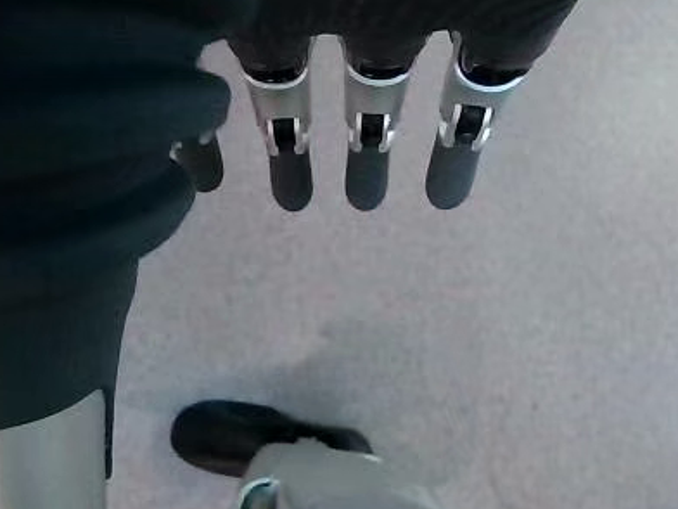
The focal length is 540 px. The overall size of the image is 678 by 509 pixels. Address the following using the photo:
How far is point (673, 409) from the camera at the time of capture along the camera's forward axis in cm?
55.3

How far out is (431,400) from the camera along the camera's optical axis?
542 millimetres

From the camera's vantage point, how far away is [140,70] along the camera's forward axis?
6.3cm

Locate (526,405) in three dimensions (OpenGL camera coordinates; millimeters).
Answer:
(188, -152, -546)

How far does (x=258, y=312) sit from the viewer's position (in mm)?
553

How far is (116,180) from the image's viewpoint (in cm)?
6.8

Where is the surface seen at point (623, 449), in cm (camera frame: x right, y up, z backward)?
(28.2, -19.4, -54.1)

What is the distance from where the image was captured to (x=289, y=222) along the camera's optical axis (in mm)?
578

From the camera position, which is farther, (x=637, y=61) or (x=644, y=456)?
(x=637, y=61)

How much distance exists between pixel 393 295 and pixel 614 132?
29.3 cm

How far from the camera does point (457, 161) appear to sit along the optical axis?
18.6 cm

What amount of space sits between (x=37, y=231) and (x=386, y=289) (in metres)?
0.511

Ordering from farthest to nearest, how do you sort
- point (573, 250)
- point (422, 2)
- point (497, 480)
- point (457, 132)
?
point (573, 250)
point (497, 480)
point (457, 132)
point (422, 2)

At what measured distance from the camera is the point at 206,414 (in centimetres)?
50.9

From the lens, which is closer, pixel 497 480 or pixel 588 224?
pixel 497 480

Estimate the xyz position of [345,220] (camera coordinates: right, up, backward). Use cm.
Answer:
(0.6, 3.4, -58.1)

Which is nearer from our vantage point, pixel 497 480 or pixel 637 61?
pixel 497 480

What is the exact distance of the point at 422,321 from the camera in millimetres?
560

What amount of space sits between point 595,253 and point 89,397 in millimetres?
587

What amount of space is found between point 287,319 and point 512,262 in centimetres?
23.9

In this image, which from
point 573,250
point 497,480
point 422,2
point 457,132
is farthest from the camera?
point 573,250

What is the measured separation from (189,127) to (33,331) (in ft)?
0.112
